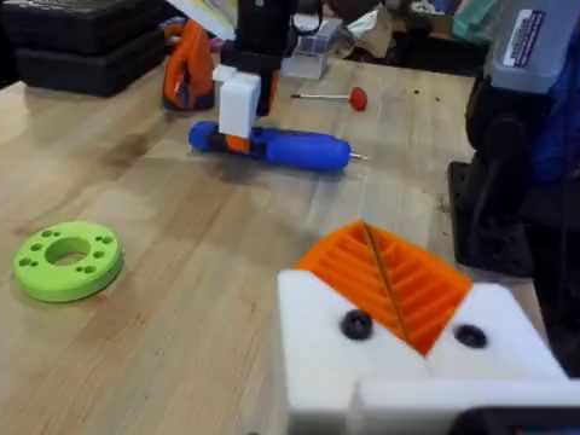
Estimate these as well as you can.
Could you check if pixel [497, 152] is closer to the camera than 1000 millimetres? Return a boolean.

True

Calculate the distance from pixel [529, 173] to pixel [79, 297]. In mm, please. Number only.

426

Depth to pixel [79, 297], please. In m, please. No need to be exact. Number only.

0.35

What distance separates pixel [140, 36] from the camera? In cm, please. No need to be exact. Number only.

75

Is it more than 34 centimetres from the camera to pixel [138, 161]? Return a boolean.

True

